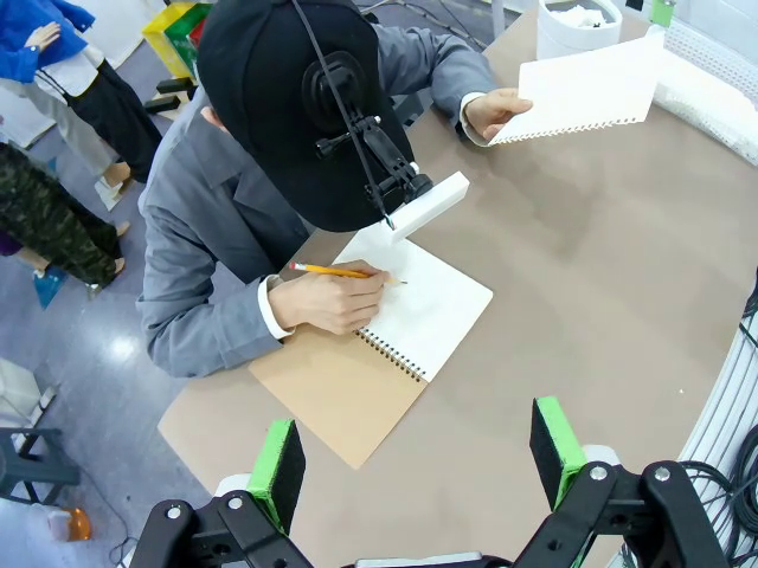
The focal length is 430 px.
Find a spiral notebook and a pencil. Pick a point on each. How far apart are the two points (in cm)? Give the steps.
Spiral notebook: pixel (351, 385), depth: about 53.6 cm
Pencil: pixel (322, 269), depth: about 51.1 cm
Gap across the image: about 15.0 cm
Depth gap = 53.6 - 51.1 = 2.5 cm
Distance = sqrt(gap across the image^2 + depth gap^2) = sqrt(15.0^2 + 2.5^2) = 15.2 cm
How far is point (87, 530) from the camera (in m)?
1.37
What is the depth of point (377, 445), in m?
0.50
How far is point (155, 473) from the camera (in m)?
1.44
